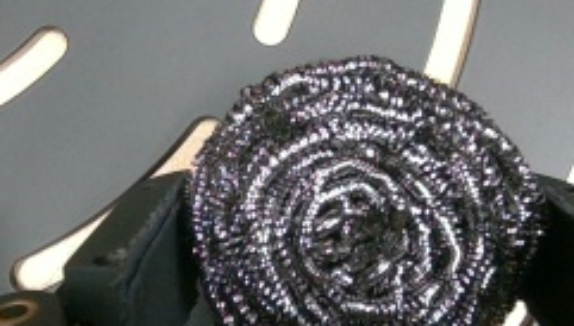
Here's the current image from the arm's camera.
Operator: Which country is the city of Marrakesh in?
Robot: Morocco
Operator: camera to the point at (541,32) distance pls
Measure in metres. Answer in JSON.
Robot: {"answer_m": 0.120}
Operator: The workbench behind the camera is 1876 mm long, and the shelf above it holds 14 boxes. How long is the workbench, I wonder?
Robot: The workbench is 1876 mm long.
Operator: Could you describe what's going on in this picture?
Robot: A shiny, coiled metal scourer sits between the black fingers of a gripper. Behind it is a dark grey surface with several rounded, pale cut-outs or slots.
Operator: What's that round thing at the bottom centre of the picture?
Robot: It's a coiled metal scouring pad.
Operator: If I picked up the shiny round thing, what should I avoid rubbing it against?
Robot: Delicate surfaces that scratch easily
